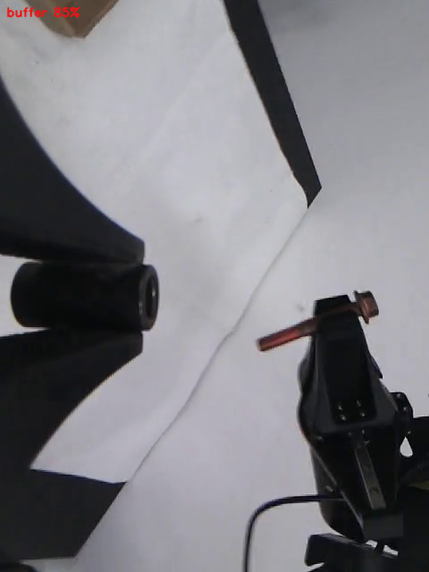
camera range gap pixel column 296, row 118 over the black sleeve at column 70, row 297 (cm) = 57.6
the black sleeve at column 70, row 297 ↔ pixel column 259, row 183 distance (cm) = 59.9
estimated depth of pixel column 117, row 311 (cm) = 10.6
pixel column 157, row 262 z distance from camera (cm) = 58.6
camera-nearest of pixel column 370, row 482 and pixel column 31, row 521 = pixel column 370, row 482
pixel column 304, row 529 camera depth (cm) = 57.5
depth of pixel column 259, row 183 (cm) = 67.8
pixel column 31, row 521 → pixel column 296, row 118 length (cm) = 68.7
